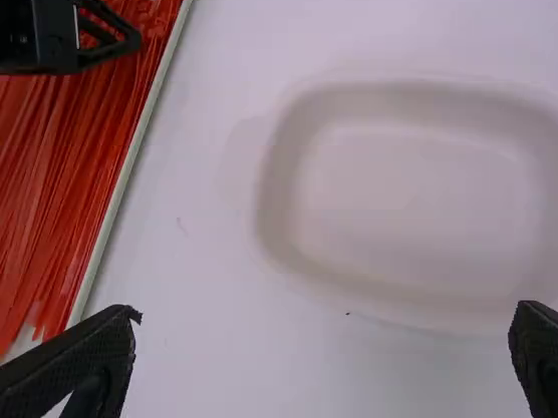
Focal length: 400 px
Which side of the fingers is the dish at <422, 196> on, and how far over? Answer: right by 6.4 cm
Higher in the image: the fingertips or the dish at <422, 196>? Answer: the dish at <422, 196>
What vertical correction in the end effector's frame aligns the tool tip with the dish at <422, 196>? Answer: down by 4.9 cm
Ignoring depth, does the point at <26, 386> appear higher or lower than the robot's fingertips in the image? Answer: lower
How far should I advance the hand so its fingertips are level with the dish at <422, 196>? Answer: 15.9 cm
